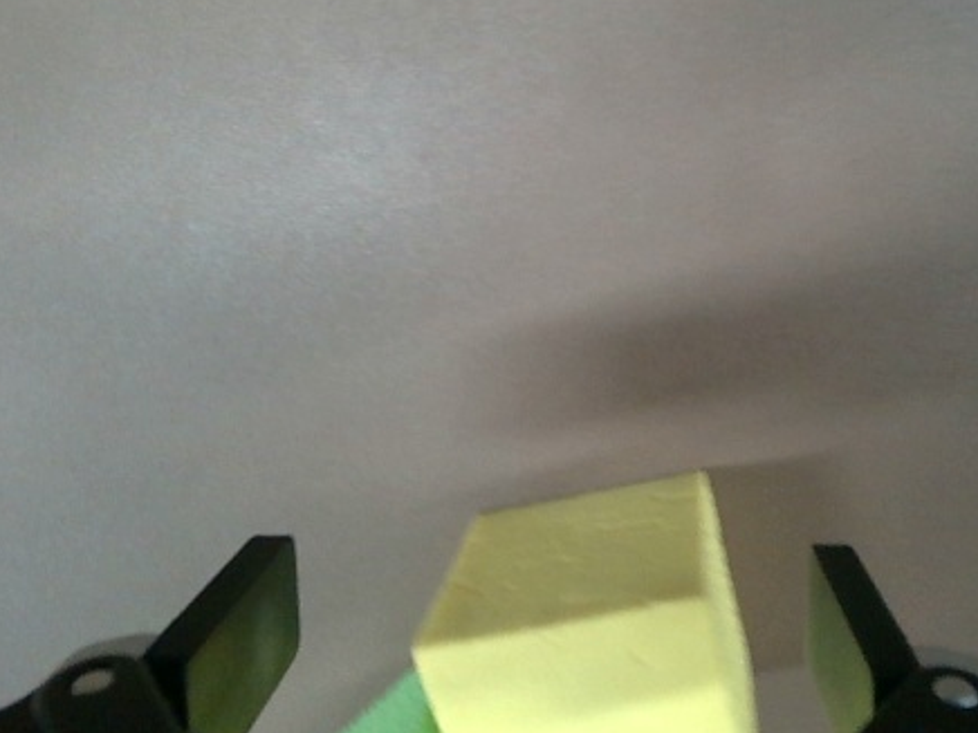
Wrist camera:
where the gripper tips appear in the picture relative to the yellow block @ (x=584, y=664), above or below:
Above.
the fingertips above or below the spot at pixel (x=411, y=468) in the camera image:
Below.
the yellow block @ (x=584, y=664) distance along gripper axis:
0.5 in.
